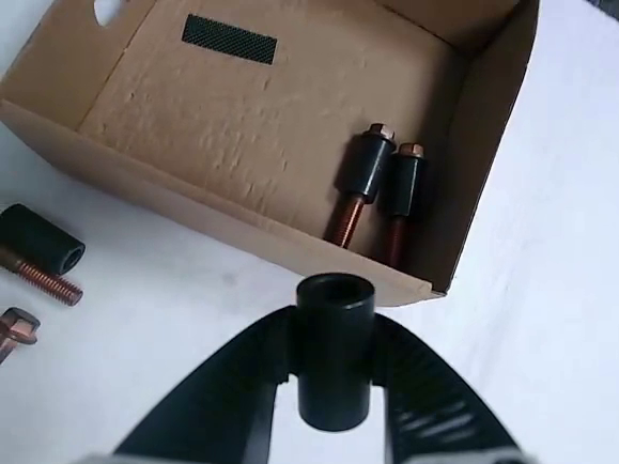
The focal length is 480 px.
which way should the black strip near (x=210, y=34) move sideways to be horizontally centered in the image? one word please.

right

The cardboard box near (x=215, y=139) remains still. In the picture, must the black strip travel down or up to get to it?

down

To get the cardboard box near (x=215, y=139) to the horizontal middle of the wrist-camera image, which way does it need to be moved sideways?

right

